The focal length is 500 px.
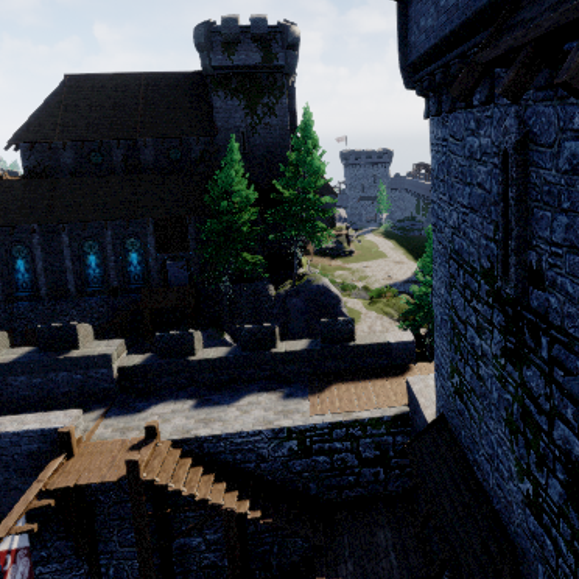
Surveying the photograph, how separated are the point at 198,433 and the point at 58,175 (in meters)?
32.4

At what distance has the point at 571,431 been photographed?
236 inches

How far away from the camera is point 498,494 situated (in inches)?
352

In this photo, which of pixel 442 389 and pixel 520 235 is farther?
pixel 442 389

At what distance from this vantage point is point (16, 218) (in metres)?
39.5

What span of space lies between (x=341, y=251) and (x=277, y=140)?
39298mm

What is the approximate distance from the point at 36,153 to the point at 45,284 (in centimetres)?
1029

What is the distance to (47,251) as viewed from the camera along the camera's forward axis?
4040cm

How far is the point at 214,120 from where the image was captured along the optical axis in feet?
133

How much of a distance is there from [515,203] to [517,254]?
2.46ft

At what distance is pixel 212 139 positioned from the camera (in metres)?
40.1

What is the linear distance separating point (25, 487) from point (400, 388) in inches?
455

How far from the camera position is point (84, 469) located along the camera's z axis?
16759mm

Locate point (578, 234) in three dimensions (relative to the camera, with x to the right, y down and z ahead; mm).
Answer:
(3347, -630, 5300)

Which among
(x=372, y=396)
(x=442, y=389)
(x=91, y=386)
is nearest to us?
(x=442, y=389)

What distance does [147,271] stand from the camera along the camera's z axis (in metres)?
40.6

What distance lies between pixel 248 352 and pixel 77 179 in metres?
27.5

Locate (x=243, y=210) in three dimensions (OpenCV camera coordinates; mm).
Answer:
(-3321, -6192, 38802)

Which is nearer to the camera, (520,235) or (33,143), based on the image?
(520,235)

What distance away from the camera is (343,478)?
16813 millimetres

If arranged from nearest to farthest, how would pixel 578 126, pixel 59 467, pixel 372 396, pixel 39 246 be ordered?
pixel 578 126, pixel 59 467, pixel 372 396, pixel 39 246

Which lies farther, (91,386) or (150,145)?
(150,145)

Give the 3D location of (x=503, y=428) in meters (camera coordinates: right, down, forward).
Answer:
(3.67, 2.35, 8.36)
